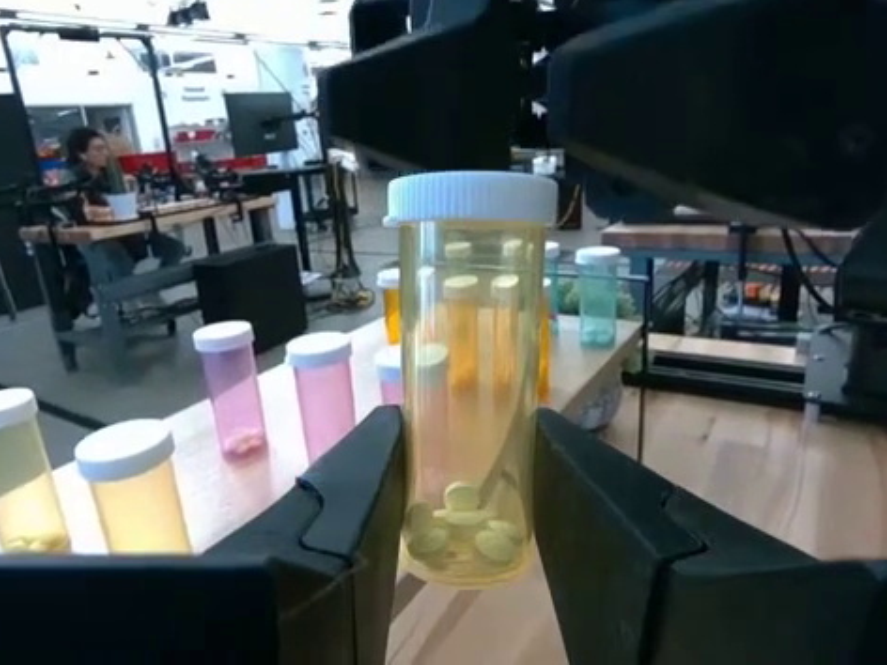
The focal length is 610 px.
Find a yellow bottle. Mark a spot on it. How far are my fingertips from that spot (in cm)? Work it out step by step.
Where the fingertips would meet: at (475, 438), depth ≈ 11.0 cm
Yellow bottle: at (472, 216), depth ≈ 9.1 cm
Forward = object depth − fingertip depth = 9.1 − 11.0 = -1.9 cm
Right of the fingertips ≈ -0.2 cm
Down from the fingertips ≈ -3.6 cm
Total distance = √(forward² + right² + down²) = √((-1.9)² + (-0.2)² + (-3.6)²) = 4.1 cm
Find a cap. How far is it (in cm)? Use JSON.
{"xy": [121, 449], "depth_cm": 17.3}
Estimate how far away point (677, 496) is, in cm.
7.2
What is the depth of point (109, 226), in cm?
301.2
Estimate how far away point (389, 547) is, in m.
0.079
